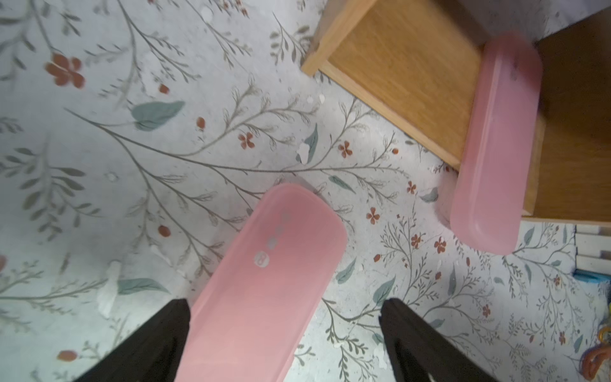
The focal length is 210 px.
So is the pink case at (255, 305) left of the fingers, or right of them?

left

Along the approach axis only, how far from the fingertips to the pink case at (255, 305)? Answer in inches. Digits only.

1.4

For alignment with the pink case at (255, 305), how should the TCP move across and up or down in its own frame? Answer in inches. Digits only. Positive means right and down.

-1.0, 1.9

